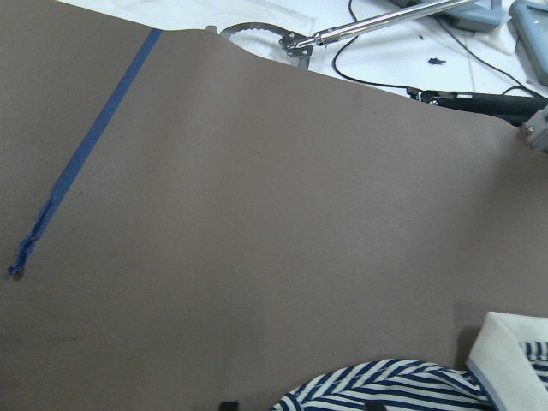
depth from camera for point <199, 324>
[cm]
23.5 centimetres

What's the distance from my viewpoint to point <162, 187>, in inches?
11.1 inches

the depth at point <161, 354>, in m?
0.222 metres

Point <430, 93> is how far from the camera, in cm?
49.0 centimetres

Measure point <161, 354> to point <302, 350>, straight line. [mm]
82 millimetres

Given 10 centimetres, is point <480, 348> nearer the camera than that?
no

